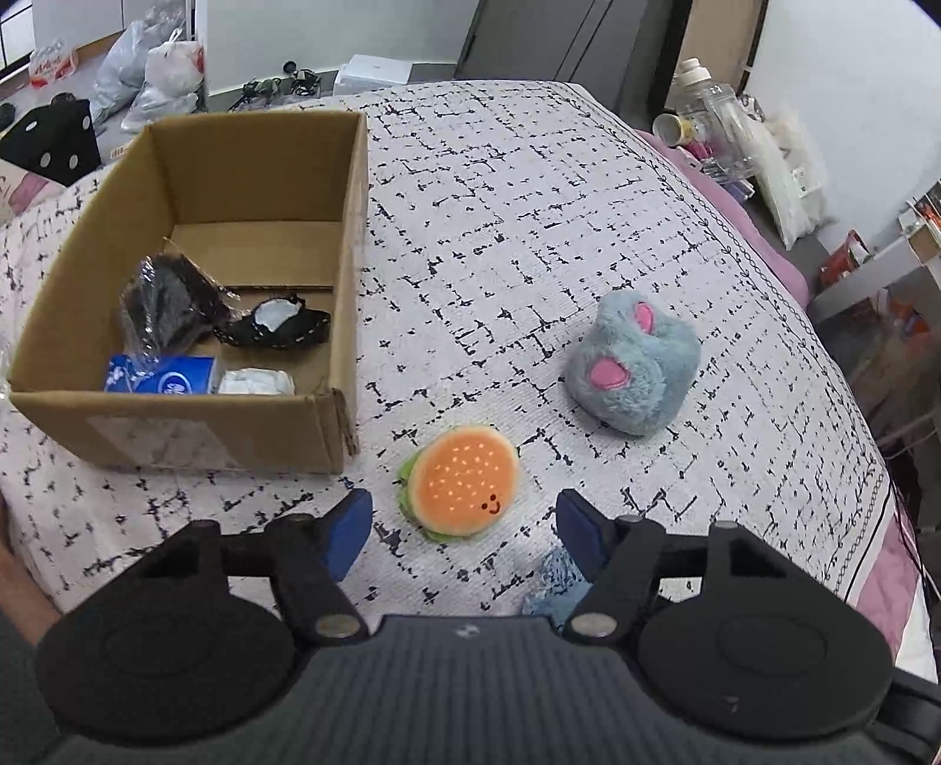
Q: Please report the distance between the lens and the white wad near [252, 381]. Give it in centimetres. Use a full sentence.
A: In this image, the depth of the white wad near [252, 381] is roughly 19.7 centimetres.
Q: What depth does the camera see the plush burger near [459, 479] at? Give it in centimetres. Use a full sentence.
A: Along the camera's viewing axis, the plush burger near [459, 479] is 20.1 centimetres out.
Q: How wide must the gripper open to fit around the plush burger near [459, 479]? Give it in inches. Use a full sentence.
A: The physical width of the plush burger near [459, 479] comes out to 2.3 inches.
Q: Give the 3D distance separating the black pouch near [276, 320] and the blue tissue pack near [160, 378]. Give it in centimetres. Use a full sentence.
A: A string stretched from the black pouch near [276, 320] to the blue tissue pack near [160, 378] would measure 7.3 centimetres.
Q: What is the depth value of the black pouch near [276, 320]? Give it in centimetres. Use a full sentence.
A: Relative to the camera, the black pouch near [276, 320] sits at a depth of 22.2 centimetres.
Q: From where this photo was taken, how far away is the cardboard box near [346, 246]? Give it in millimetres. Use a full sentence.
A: From the lens, the cardboard box near [346, 246] is about 169 millimetres away.
